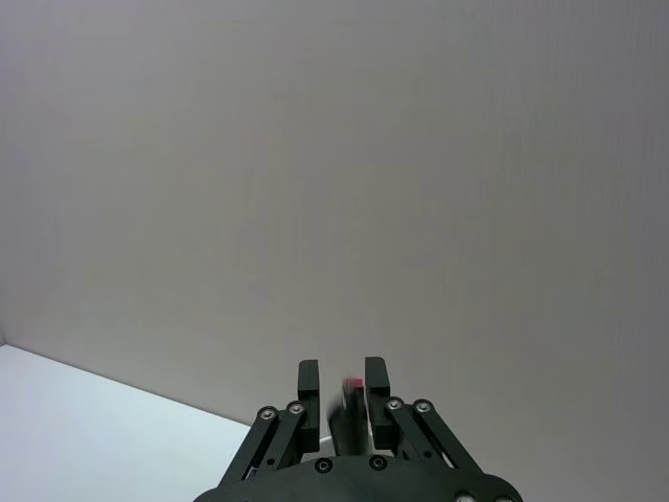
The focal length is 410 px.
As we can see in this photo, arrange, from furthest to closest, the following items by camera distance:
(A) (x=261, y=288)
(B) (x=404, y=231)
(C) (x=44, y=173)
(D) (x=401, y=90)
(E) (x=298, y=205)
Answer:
1. (C) (x=44, y=173)
2. (A) (x=261, y=288)
3. (E) (x=298, y=205)
4. (B) (x=404, y=231)
5. (D) (x=401, y=90)

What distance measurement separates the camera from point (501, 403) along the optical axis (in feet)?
1.004

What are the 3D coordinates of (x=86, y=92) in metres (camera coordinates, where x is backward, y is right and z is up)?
(-0.415, -0.249, 0.161)

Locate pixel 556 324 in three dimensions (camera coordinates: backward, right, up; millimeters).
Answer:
(-265, 146, -48)

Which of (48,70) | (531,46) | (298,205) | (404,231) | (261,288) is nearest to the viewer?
(531,46)

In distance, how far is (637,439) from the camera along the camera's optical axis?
0.869ft

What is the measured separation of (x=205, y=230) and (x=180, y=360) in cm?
19.3

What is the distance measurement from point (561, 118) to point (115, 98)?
38.7cm

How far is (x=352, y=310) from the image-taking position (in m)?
0.346

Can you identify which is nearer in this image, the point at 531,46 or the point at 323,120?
the point at 531,46

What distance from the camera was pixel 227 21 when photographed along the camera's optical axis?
1.017 ft

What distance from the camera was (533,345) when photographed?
0.278 meters

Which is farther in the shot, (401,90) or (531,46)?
(401,90)

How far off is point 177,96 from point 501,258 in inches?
11.75

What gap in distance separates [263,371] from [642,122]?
0.373m

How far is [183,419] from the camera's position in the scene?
0.470 meters

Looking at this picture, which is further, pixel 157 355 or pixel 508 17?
pixel 157 355

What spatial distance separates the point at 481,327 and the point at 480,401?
2.53 inches

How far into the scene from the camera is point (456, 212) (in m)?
0.273

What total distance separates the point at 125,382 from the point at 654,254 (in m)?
0.619

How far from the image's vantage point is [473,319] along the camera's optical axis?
294mm

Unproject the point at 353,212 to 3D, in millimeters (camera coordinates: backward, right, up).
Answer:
(-313, 17, 29)

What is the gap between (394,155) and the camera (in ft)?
0.920
